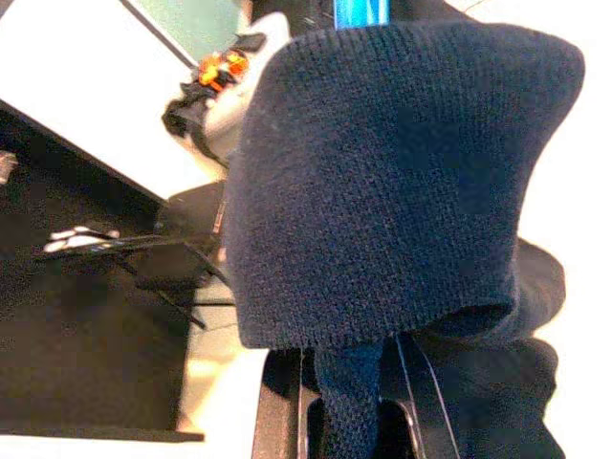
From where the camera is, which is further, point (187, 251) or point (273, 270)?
point (187, 251)

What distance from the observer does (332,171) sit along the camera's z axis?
6.5 centimetres

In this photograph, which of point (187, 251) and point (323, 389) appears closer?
point (323, 389)

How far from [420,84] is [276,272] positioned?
4.1 centimetres

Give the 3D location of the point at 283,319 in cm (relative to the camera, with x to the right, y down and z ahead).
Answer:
(-0.4, 1.6, 6.8)

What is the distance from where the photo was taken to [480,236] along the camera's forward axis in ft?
0.238

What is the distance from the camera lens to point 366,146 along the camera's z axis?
0.213ft

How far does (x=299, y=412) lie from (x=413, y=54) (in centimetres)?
6.3

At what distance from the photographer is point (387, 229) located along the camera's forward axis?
2.56 inches

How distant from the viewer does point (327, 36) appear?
0.213 ft

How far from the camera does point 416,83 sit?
0.213ft

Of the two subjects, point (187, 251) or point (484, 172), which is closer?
point (484, 172)

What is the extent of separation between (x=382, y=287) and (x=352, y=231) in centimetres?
1.0

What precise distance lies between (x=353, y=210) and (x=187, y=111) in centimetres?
135.0

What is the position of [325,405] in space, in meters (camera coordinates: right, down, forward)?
(0.003, 0.030, 0.067)

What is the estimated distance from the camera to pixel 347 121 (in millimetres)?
65

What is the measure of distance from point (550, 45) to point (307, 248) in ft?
0.213

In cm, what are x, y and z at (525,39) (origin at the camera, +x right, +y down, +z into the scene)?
(4.2, -3.7, 7.4)

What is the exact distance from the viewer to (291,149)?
0.224ft

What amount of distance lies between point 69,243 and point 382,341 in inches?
37.05

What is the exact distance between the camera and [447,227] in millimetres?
69
